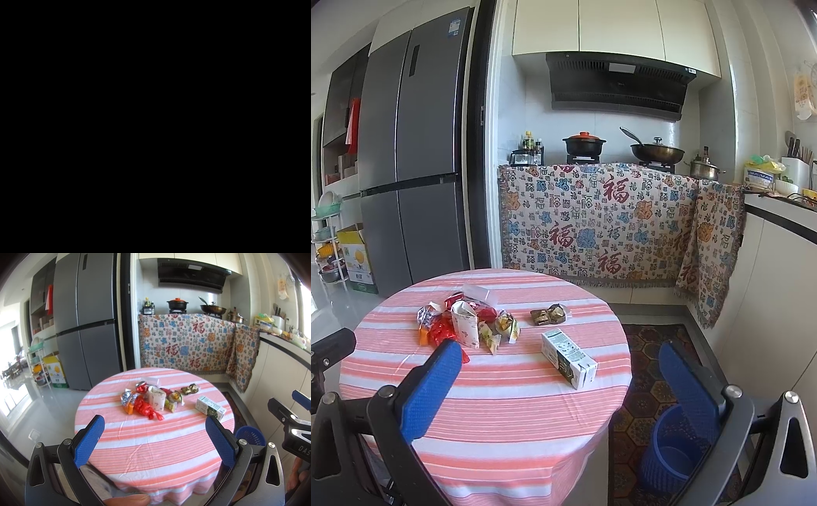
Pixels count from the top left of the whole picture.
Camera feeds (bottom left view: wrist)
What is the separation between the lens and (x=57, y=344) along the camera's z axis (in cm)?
104.3

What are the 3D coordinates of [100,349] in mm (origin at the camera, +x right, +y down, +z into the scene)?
(-532, -319, 1072)

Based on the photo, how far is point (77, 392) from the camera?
1.39m

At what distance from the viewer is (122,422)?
1.275 feet

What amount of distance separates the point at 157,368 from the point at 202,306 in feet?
3.29

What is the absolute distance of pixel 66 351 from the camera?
1087mm

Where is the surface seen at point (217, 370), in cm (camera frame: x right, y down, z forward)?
(68.8, -12.1, 118.1)

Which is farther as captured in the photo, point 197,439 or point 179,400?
point 179,400

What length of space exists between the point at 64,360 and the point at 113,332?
30.66 inches

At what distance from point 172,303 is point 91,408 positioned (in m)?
1.25

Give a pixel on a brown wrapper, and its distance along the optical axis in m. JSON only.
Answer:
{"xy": [190, 389], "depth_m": 0.526}

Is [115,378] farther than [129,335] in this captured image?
No

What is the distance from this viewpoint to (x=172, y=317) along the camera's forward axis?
0.93 metres

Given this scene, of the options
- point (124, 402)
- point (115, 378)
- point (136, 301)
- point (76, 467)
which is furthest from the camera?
point (136, 301)

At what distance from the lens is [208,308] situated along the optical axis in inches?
40.93

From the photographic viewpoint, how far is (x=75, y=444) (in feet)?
0.20

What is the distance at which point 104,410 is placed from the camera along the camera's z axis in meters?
0.43

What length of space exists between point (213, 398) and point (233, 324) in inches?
36.08
